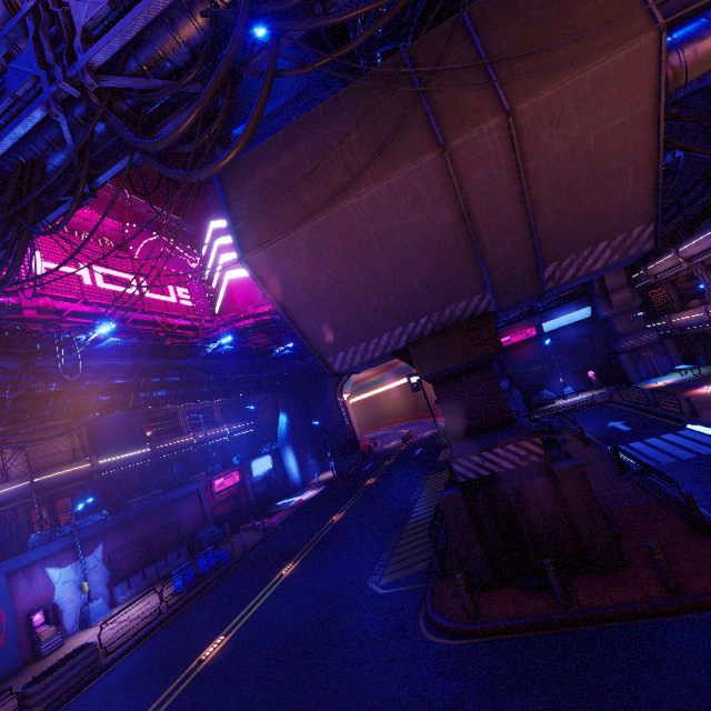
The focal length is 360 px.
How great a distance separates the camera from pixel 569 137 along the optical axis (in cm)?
786

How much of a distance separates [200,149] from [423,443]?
56.3 metres

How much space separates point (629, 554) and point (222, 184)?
14965 mm

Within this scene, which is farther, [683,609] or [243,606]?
[243,606]

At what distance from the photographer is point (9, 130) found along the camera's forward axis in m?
7.66

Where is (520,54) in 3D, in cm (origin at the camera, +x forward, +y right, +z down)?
(503, 233, -425)

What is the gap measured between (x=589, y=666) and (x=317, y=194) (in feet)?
38.6

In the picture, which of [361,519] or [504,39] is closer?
[504,39]

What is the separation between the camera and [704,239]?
2211 centimetres

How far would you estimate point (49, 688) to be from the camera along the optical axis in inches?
475

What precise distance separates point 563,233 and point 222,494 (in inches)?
1200

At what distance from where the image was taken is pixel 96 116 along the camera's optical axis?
761cm

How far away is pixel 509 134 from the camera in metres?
7.83

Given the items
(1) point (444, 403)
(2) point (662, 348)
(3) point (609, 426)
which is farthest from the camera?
(2) point (662, 348)

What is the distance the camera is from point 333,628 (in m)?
11.1

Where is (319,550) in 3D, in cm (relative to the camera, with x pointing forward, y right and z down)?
(1822, -185, 999)

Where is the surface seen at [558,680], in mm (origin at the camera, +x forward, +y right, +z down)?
(6898, 3934, 6306)

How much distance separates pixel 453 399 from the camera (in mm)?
11461

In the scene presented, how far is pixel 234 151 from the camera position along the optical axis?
6785 millimetres

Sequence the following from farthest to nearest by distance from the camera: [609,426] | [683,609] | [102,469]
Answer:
[102,469], [609,426], [683,609]

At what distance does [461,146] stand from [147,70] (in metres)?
6.97

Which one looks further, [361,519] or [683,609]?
[361,519]

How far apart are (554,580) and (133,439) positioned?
1311 inches
